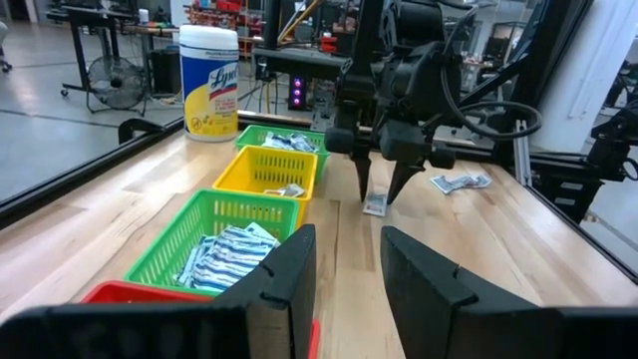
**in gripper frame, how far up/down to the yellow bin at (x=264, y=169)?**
down 0.101 meters

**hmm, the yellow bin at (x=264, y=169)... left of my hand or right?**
left

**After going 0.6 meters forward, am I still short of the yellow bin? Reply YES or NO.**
NO

